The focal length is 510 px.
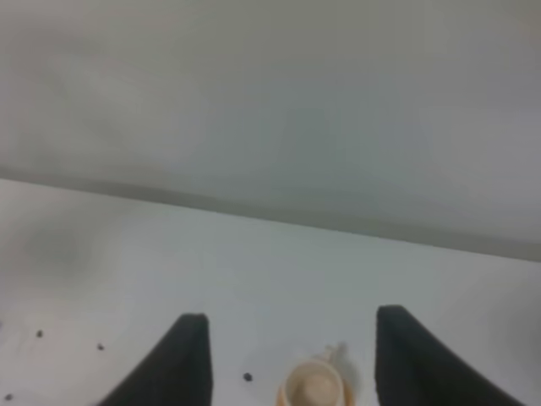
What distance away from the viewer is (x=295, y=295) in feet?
1.75

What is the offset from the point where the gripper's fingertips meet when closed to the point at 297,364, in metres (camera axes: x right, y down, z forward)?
(0.021, 0.114, 0.348)

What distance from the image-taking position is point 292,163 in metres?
0.61

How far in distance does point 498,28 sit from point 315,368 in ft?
1.09

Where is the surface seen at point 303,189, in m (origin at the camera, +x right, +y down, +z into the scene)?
(0.043, -0.021, 0.640)

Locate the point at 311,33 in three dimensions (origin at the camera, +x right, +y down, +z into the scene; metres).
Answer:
(0.039, -0.157, 0.465)

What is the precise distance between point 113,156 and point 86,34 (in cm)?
19.0

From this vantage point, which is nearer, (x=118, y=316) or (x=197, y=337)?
(x=197, y=337)

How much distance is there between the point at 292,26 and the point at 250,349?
308mm

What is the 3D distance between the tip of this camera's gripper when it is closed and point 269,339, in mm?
397

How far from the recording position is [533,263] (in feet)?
1.76

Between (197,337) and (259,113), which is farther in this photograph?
(259,113)

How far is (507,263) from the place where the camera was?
0.54 metres

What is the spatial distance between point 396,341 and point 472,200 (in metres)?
0.51

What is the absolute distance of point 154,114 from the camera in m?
0.61

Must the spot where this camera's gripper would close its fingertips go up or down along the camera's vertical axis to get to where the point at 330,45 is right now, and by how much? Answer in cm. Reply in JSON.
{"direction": "up", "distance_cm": 17.8}

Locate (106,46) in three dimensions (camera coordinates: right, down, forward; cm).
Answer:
(-17.5, -17.1, 55.3)

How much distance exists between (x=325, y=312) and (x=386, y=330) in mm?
412

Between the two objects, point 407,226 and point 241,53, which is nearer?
point 241,53

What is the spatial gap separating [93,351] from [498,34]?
18.65 inches

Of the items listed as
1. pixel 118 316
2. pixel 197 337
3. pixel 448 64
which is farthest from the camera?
pixel 118 316

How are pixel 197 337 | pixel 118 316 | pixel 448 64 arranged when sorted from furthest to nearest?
pixel 118 316 > pixel 448 64 > pixel 197 337

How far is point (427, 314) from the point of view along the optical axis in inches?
19.85

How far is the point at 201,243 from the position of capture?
59.9 cm

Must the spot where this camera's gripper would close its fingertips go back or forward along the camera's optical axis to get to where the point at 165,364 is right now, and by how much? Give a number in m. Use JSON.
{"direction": "back", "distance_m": 0.028}

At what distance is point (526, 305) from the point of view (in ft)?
1.63

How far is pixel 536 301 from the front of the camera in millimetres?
500
